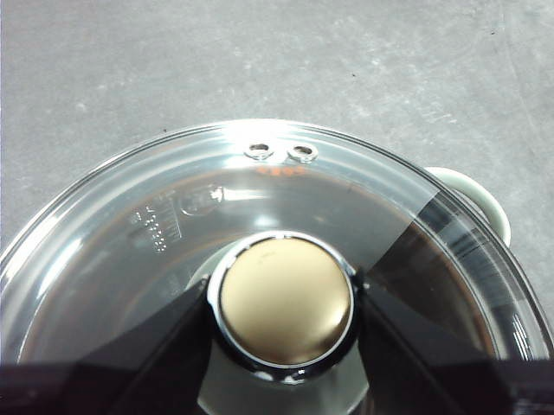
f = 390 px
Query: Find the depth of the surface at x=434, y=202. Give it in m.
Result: That's 0.183 m.
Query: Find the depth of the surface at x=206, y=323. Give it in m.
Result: That's 0.110 m.
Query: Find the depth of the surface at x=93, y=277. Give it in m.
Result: That's 0.168 m.
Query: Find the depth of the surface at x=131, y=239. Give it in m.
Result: That's 0.175 m.
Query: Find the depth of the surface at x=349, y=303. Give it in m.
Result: That's 0.106 m.
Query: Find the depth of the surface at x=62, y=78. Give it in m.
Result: That's 0.419 m.
